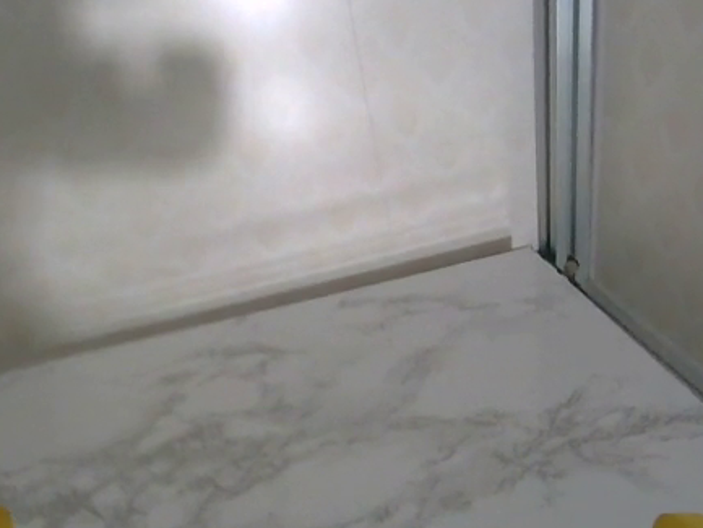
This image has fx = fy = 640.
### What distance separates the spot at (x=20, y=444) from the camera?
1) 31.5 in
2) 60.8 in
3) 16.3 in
3

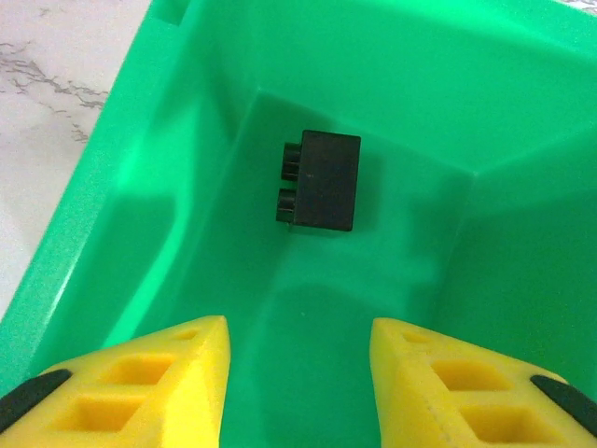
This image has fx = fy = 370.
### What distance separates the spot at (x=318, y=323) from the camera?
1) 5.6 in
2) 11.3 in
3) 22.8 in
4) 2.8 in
1

